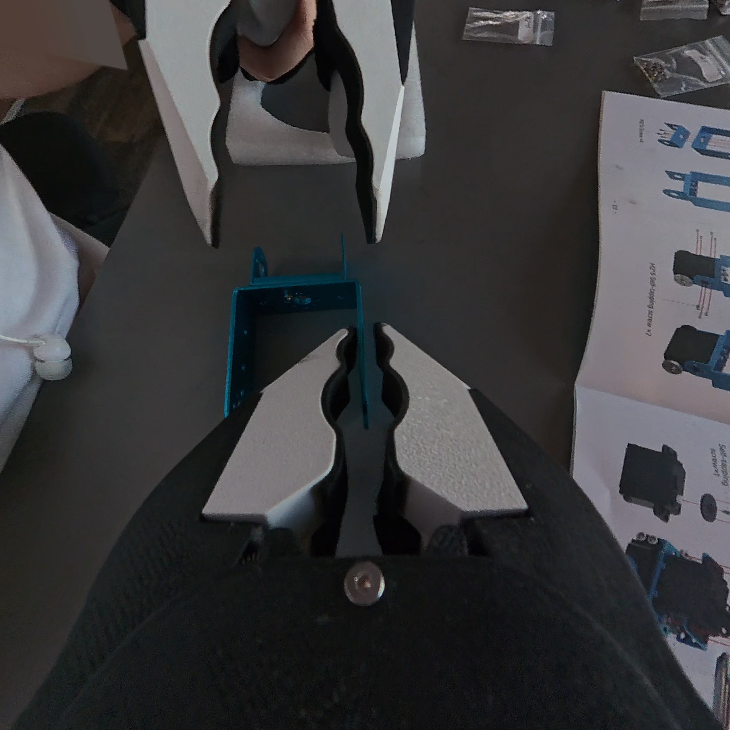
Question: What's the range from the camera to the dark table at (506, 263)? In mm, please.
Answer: 170 mm

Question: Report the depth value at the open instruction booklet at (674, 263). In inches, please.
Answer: 6.1 in

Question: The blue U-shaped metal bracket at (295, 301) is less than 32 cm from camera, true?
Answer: yes

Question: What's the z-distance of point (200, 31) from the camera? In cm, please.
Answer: 10.6 cm

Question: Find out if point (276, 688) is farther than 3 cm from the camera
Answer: yes

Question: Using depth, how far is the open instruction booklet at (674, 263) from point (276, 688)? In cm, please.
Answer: 21.7 cm

